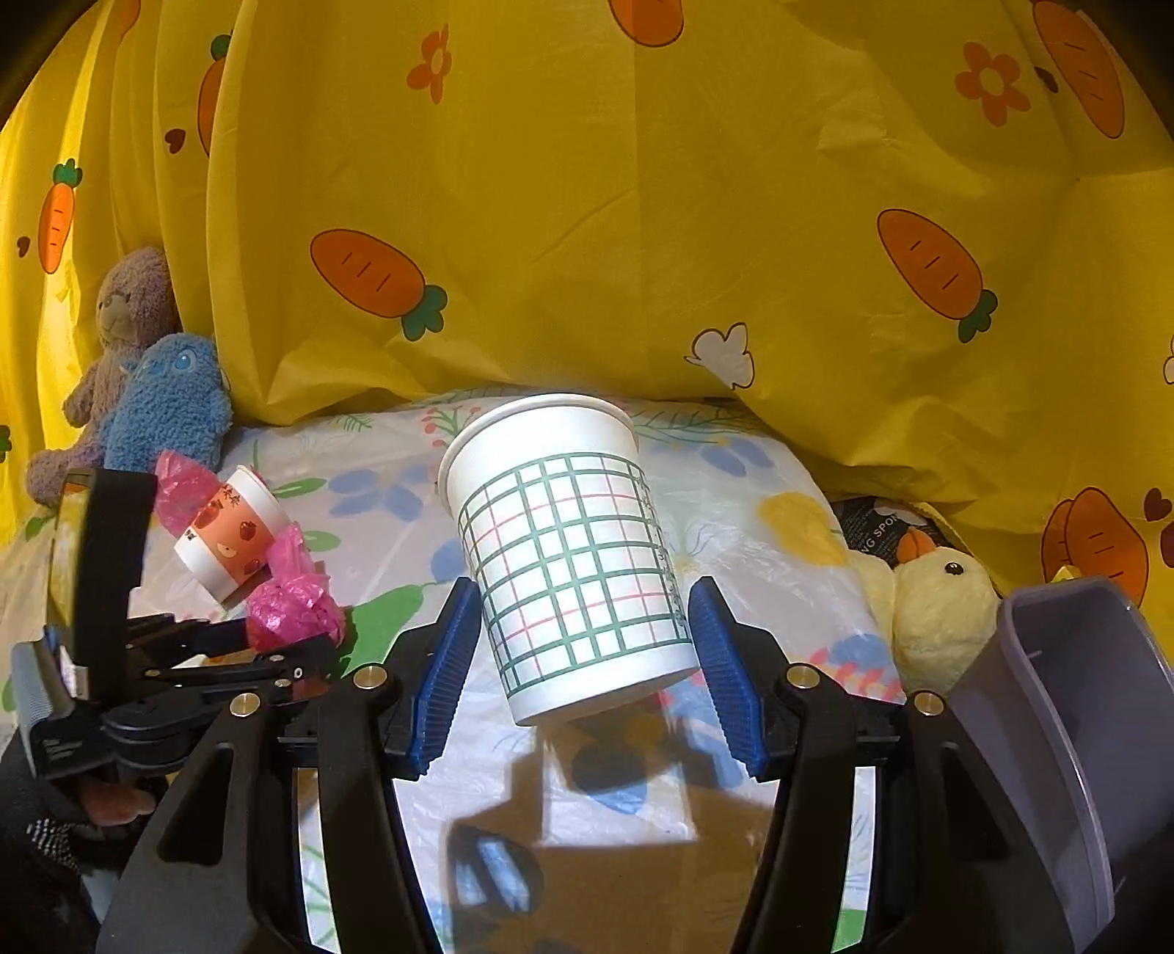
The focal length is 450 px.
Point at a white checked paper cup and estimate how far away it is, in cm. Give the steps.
Location: (544, 488)
Endpoints: (476, 581), (658, 524)
Span in pixels = sqrt((658 - 476)^2 + (581 - 524)^2) = 191 px
True span ≈ 4.9 cm
Distance = focal length * true span / span in pixels = 450 * 4.9 / 191 = 11.5 cm
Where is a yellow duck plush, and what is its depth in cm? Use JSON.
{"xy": [935, 607], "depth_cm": 27.0}
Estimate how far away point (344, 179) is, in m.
0.326
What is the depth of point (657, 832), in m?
0.147
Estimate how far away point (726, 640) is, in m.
0.089
